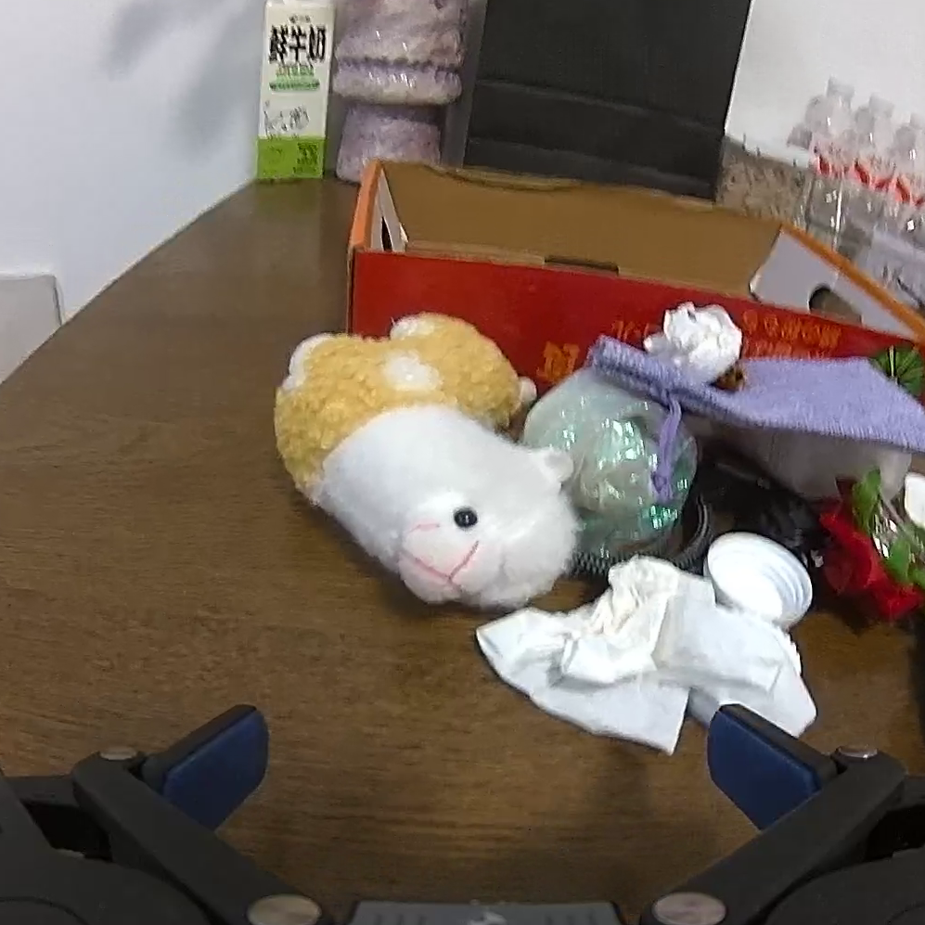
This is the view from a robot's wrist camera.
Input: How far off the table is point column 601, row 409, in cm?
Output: 5.6 centimetres
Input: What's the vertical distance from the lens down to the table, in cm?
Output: 16.5 centimetres
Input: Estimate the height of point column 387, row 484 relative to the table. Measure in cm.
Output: 4.1 centimetres
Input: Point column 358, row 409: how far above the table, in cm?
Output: 5.1 centimetres
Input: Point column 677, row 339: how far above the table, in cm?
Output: 6.3 centimetres
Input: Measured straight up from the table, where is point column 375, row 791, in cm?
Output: 0.0 centimetres
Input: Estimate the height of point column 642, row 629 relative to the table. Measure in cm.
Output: 2.1 centimetres
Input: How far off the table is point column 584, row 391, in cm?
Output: 5.7 centimetres
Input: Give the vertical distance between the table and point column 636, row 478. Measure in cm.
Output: 4.3 centimetres
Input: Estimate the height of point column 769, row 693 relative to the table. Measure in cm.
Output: 2.6 centimetres
